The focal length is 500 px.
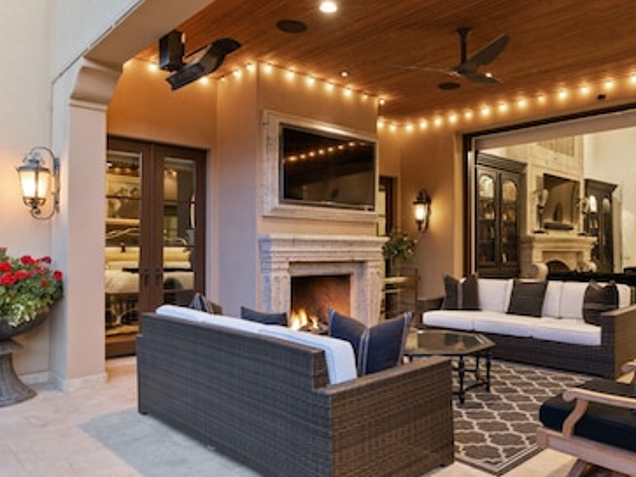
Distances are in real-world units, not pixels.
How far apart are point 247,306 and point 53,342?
1.87m

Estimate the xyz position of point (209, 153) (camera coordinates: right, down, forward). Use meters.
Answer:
(-1.32, -1.08, 6.56)

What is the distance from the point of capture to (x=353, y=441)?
2.32 meters

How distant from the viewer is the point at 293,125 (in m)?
6.08

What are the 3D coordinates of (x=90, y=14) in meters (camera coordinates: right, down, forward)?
(-1.75, -1.76, 4.23)

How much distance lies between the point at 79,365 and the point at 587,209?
399 inches

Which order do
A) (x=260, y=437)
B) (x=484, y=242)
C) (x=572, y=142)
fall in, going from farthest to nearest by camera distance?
(x=572, y=142), (x=484, y=242), (x=260, y=437)

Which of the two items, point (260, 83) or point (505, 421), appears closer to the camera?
point (505, 421)

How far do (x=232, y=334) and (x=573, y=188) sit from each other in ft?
32.3

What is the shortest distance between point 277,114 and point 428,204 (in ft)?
10.5

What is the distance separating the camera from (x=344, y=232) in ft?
21.8

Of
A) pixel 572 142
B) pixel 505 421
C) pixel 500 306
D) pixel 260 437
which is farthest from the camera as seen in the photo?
pixel 572 142

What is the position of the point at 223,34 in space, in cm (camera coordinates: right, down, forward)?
(-89, -201, 508)

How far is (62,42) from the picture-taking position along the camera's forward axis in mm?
4889

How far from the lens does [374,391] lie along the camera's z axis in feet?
7.84

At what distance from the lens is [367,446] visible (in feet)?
7.80

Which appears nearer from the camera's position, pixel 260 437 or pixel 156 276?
pixel 260 437

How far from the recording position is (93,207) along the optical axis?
15.9ft

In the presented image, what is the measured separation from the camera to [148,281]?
20.3ft

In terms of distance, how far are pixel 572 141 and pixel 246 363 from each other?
10053mm

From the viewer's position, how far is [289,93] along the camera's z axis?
615cm

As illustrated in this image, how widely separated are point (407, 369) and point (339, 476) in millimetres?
632

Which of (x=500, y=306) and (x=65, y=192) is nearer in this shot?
(x=65, y=192)
